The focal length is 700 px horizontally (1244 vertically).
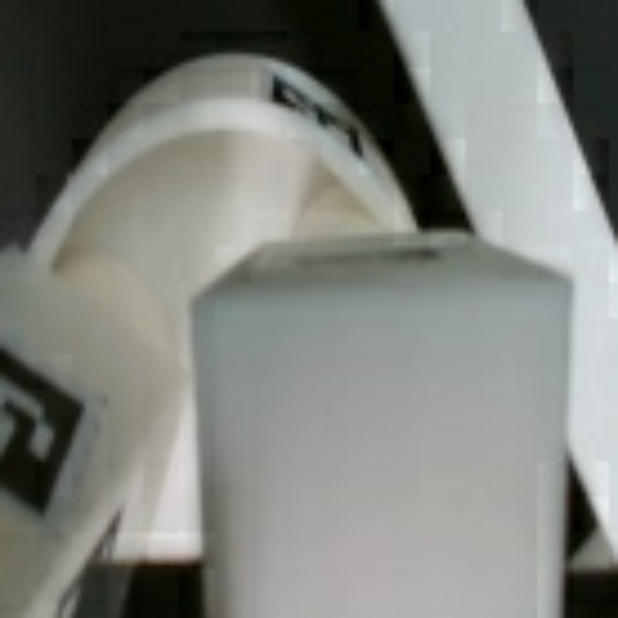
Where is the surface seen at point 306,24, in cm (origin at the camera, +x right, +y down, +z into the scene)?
(-0.1, -3.6, 15.6)

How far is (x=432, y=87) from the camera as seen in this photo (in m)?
0.129

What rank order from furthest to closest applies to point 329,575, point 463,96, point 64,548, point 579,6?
point 579,6, point 463,96, point 64,548, point 329,575

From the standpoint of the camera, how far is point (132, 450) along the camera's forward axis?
0.117 metres

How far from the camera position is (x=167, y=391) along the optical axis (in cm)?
13.7

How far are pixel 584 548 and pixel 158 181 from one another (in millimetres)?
111

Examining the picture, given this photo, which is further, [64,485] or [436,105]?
[436,105]

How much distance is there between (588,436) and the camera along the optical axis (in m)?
0.142

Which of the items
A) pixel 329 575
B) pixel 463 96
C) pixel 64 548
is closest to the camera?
pixel 329 575

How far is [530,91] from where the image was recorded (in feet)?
0.424

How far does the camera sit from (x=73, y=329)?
128 millimetres

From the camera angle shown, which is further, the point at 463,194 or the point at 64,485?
the point at 463,194

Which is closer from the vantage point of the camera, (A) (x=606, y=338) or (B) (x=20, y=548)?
(B) (x=20, y=548)

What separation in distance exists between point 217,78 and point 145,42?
2.9cm

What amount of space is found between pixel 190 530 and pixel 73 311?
49 mm

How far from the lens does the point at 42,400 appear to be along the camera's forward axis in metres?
0.111

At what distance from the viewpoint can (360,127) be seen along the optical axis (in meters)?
0.158

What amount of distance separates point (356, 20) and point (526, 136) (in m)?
0.044

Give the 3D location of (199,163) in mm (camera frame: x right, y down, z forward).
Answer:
(-23, -17, 150)

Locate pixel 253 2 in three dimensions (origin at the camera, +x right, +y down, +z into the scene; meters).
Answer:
(-0.012, -0.038, 0.155)

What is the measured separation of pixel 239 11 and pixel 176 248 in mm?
33

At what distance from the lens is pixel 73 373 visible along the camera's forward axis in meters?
0.119
